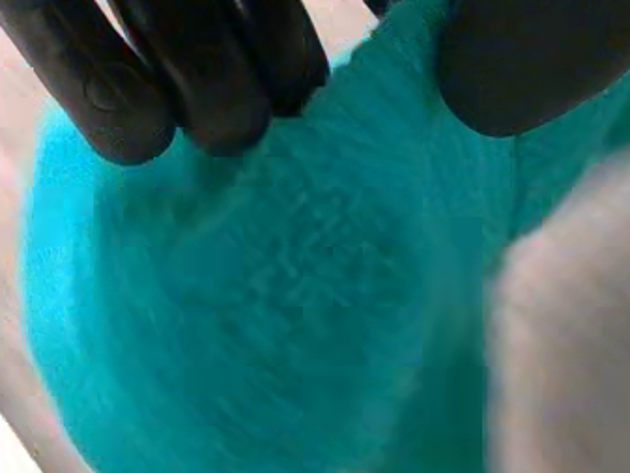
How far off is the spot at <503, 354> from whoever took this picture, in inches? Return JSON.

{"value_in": 18.8}

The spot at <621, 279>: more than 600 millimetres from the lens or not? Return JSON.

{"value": false}

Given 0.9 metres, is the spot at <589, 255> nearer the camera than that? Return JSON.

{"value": true}

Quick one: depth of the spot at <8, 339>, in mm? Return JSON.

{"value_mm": 513}

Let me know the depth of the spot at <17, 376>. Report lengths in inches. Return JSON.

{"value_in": 20.1}

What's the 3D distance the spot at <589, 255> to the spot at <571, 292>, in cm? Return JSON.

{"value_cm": 2.7}

